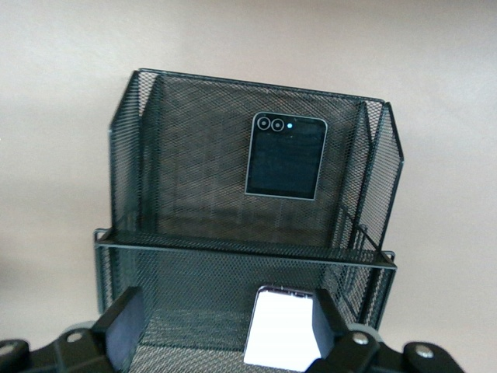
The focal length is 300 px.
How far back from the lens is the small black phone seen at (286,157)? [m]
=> about 0.291 m
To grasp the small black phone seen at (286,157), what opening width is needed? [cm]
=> about 7.2 cm
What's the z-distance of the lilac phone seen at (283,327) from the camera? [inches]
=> about 10.9 in
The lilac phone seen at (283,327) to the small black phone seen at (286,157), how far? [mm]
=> about 159 mm
